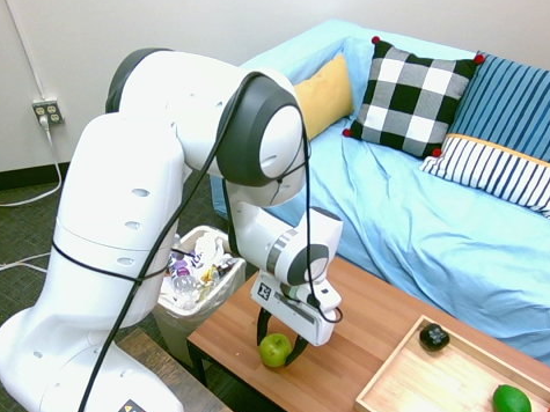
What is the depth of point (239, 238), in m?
0.84
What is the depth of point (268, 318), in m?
1.01
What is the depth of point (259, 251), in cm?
82.5
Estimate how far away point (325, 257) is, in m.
0.84
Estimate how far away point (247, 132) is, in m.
0.42
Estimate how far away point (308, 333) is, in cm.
93.3
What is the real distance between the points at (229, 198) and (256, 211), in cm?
8.4
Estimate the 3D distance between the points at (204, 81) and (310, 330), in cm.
59.7
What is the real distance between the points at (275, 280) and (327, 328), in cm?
14.9
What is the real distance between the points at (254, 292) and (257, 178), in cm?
59.2
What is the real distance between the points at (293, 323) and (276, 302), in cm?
5.9
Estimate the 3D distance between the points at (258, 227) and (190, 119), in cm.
40.2
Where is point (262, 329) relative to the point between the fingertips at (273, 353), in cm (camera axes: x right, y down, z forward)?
-2.6, -5.4, -0.1
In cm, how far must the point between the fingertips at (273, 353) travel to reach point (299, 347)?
8.7
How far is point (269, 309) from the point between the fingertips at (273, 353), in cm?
10.4
